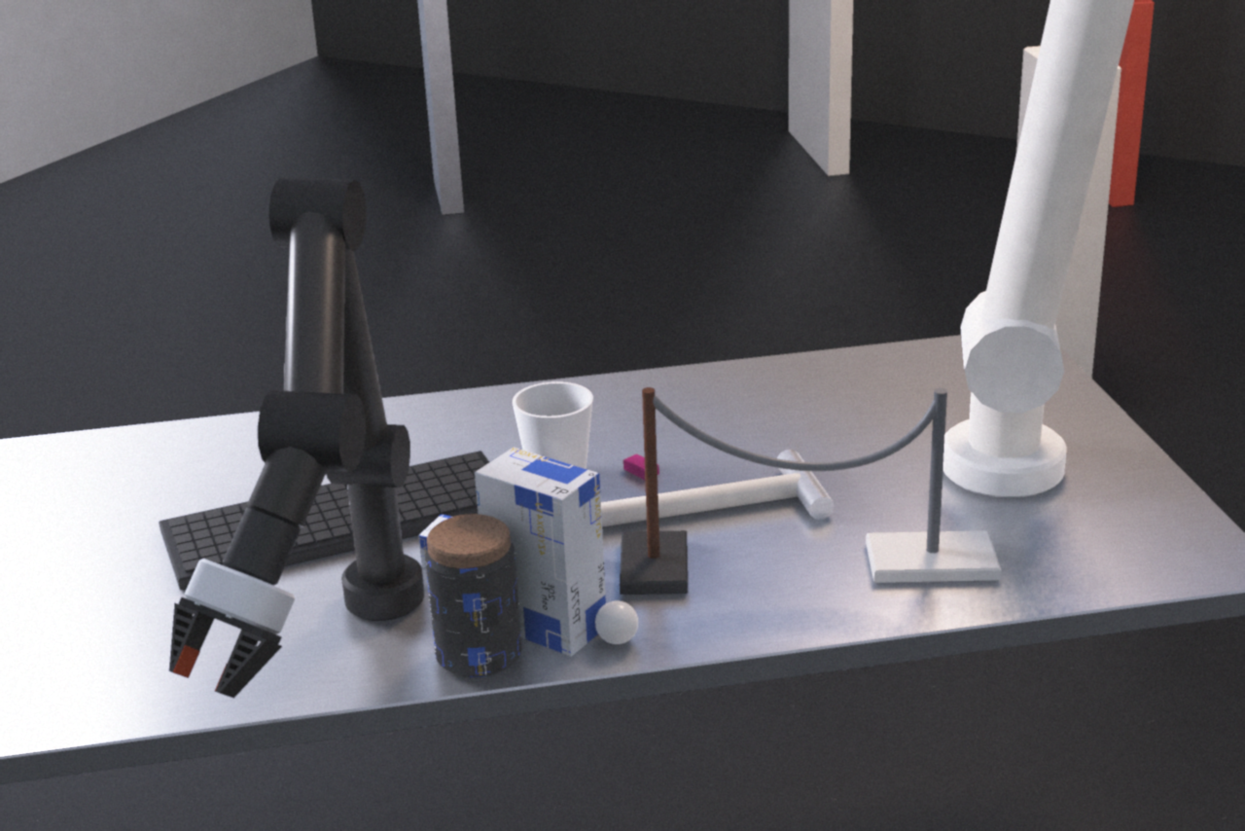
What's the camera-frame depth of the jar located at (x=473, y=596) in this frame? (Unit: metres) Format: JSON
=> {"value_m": 1.51}
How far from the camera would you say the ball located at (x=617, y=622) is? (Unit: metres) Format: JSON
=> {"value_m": 1.57}
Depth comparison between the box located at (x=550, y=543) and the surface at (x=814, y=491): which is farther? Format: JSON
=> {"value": "surface at (x=814, y=491)"}
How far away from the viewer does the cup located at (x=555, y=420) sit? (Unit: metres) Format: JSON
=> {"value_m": 1.80}
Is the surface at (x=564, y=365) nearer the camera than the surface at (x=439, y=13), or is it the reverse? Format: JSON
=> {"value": "surface at (x=564, y=365)"}
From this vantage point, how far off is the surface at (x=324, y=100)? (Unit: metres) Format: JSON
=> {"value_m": 5.40}
